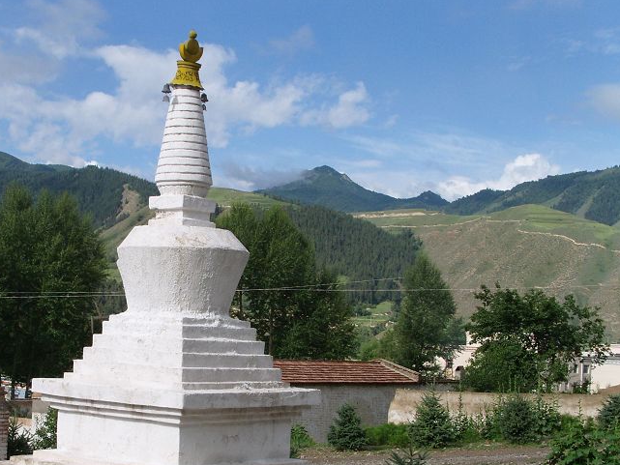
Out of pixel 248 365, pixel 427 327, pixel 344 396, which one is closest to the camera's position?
pixel 248 365

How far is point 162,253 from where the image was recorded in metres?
9.39

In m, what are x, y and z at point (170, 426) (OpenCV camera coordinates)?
(-1.29, 1.80, 8.72)

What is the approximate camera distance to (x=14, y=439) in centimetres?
2156

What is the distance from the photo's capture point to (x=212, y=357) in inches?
359

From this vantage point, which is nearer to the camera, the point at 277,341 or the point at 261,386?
the point at 261,386

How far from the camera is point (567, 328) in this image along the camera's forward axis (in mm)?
39991

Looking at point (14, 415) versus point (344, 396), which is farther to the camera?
point (344, 396)

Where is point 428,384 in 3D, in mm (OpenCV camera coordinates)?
(4416, 5638, 35013)

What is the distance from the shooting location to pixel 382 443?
1222 inches

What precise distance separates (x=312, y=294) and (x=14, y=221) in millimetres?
15864

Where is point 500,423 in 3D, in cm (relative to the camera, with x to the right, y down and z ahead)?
(584, 587, 2893)

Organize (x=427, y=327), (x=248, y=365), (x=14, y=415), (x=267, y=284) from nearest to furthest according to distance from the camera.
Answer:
1. (x=248, y=365)
2. (x=14, y=415)
3. (x=267, y=284)
4. (x=427, y=327)

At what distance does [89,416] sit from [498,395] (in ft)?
77.3

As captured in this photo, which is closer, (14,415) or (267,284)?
(14,415)

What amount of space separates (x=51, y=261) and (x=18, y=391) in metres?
11.2

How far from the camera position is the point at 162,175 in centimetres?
986

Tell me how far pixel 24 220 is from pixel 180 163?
38187 millimetres

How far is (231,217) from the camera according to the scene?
52.0 metres

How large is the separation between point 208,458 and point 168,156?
315 centimetres

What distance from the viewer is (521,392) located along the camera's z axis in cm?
3583

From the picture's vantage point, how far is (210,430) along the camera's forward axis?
892cm

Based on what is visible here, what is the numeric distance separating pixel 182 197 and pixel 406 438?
22.4 m
